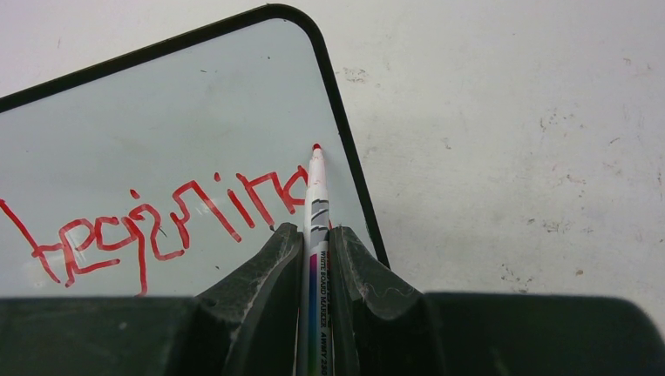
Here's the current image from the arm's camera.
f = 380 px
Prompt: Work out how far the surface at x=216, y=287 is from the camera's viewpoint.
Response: The depth is 8.3 cm.

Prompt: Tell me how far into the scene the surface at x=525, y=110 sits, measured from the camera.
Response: 32.3 cm or so.

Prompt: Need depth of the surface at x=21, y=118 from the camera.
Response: It's 16.5 cm away.

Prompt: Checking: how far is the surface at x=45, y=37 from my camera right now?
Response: The surface at x=45, y=37 sits about 49.1 cm away.

